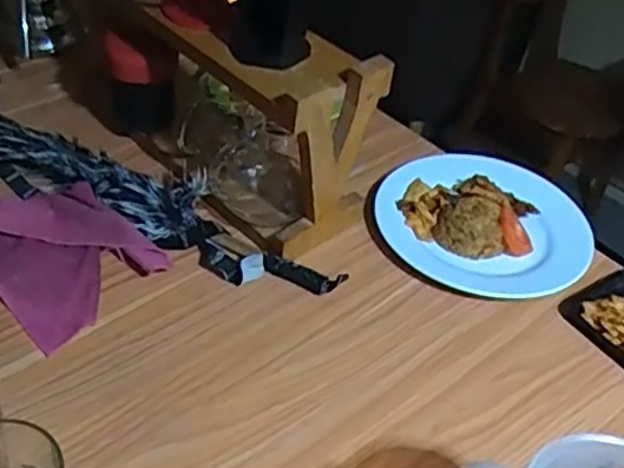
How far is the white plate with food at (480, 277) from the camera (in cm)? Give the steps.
Edges: (373, 198), (594, 255)
True size: about 27.5 cm
Size in pixels = sqrt((594 - 373)^2 + (255 - 198)^2) = 228 px
Focal length: about 680 px
Distance from the camera = focal length * true size / size in pixels = 680 * 27.5 / 228 = 82.0 cm
